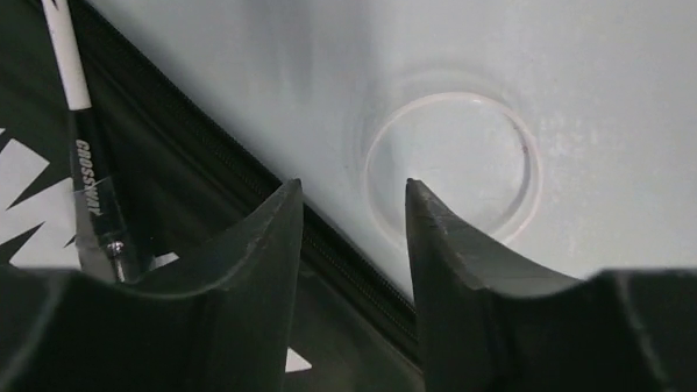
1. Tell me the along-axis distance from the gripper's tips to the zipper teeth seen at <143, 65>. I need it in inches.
Approx. 2.0 inches.
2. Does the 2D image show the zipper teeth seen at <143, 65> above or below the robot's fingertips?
In the 2D image, the zipper teeth seen at <143, 65> is above the robot's fingertips.
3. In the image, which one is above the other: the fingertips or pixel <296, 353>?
The fingertips appear above pixel <296, 353> in the image.
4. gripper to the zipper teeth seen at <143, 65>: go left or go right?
The answer is left.
